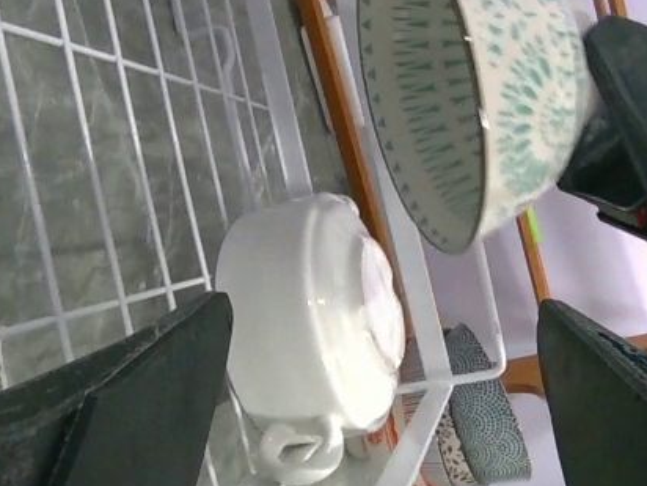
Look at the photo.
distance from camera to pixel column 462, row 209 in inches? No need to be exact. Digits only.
9
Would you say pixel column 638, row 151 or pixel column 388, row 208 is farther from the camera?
pixel column 388, row 208
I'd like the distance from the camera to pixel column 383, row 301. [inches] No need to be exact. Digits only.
11
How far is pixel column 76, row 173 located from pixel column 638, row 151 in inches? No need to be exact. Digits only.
9
